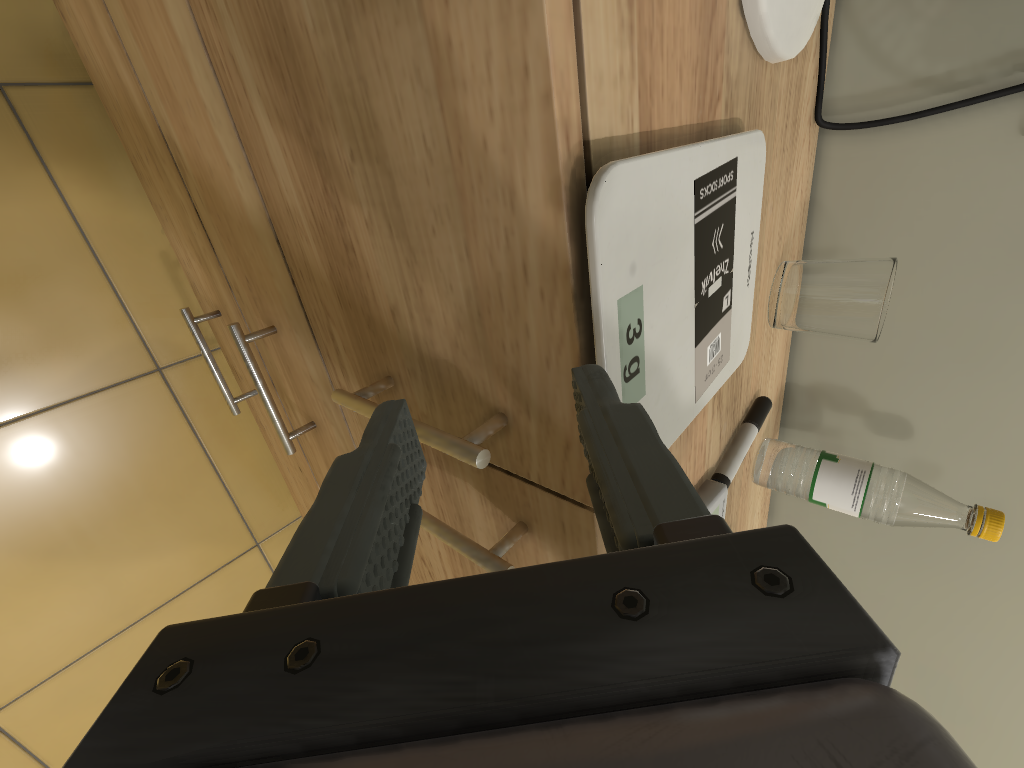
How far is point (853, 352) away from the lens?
0.54 m

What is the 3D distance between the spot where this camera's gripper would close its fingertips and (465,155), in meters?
0.14

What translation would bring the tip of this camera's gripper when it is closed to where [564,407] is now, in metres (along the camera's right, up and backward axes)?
(0.034, -0.001, -0.090)

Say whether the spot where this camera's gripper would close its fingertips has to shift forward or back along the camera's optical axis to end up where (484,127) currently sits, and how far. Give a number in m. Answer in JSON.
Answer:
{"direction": "forward", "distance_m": 0.046}

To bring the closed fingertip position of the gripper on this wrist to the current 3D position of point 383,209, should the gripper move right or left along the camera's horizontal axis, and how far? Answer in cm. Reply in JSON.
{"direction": "left", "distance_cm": 7.4}

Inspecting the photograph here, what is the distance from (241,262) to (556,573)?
54.4cm

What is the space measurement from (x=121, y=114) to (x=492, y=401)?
2.068 feet

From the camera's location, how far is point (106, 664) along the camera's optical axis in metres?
0.77

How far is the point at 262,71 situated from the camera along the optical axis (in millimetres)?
298

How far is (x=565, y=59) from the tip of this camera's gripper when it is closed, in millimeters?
141

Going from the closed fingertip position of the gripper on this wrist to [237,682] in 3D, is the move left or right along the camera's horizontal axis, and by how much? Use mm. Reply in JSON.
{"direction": "left", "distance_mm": 29}

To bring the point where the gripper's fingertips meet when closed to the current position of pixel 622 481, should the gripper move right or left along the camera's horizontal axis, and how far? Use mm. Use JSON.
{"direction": "right", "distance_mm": 28}

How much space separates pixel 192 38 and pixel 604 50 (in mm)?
349

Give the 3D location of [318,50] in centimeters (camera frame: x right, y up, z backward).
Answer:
(-10.9, 18.8, -25.1)

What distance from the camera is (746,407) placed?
0.48m

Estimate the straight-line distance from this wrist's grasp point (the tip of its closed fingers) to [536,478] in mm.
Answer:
147

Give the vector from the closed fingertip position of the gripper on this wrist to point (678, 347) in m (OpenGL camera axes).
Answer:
(0.103, 0.033, -0.107)

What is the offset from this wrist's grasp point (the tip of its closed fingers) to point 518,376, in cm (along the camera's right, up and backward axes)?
(0.9, 1.6, -10.5)

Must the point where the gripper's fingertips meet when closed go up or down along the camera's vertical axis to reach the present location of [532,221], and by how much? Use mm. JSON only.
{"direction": "up", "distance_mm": 86}

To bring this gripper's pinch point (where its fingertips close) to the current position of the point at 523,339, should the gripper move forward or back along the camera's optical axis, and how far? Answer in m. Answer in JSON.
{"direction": "forward", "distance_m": 0.089}
